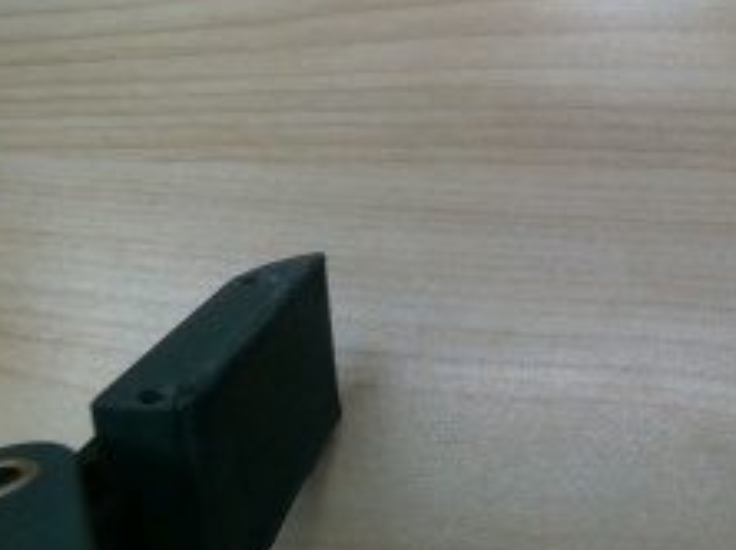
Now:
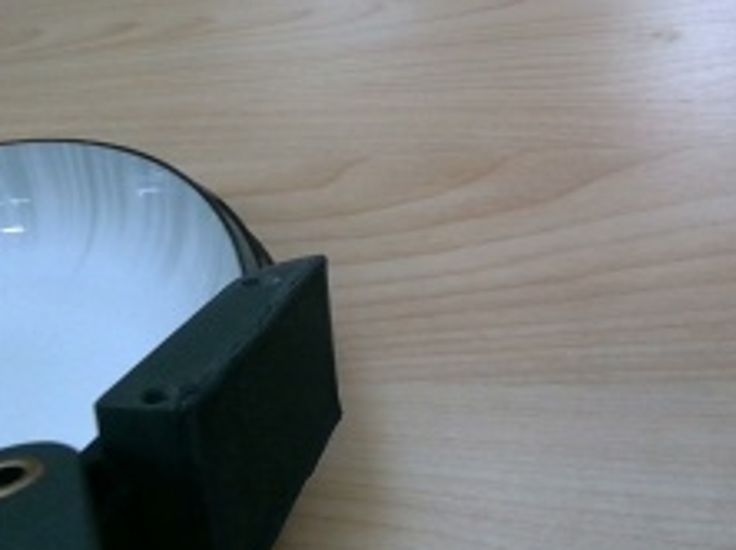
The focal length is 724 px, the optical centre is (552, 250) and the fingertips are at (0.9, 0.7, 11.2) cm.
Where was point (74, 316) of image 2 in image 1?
out of view
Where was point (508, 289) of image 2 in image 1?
[184, 33]
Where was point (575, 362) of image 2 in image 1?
[257, 132]
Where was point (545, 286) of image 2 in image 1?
[237, 30]
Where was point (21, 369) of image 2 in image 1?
out of view
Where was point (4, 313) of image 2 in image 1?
out of view
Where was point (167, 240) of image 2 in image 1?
out of view
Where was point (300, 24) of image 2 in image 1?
out of view
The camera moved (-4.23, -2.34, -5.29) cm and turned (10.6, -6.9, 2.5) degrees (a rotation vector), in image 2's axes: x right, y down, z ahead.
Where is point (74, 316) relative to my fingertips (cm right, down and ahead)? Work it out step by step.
Match in image 1: out of view, so can't triangulate
Depth by eye ≈ 18.8 cm
Right of the camera = (x − centre x) × depth ÷ focal length = (74 − 552) × 18.8 ÷ 724 = -12.4 cm
Down from the camera = (y − centre y) × depth ÷ focal length = (316 − 250) × 18.8 ÷ 724 = 1.7 cm
Offset = (right, down, depth) − fingertips = (-12.4, 1.7, 18.8) − (0.9, 0.7, 11.2) = (-13.3, 1.0, 7.6) cm
Between the fingers? no
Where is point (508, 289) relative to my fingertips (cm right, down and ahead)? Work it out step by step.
Match in image 1: (184, 33)
Lens distortion: small
With the camera's turn undone = (184, 33) rotated by (-10.6, 6.9, -2.5) degrees = (293, 193)
Shift in x = 293 − 508 = -215 px
Pixels from centre = 293 − 552 = -259 px
Depth = (focal length × move right − pixels from centre × move ahead) ÷ shift = (724 × (-4.23) − (-259) × (-5.29)) ÷ (-215) = (-3062.52 − 1370.11) ÷ (-215) = -4432.63 ÷ (-215) = 20.6 cm
Right of the camera = (x − centre x) × depth ÷ focal length = (508 − 552) × 20.6 ÷ 724 = -1.3 cm
Down from the camera = (y − centre y) × depth ÷ focal length = (289 − 250) × 20.6 ÷ 724 = 1.1 cm
Offset = (right, down, depth) − fingertips = (-1.3, 1.1, 20.6) − (0.9, 0.7, 11.2) = (-2.2, 0.4, 9.4) cm
Between the fingers? no
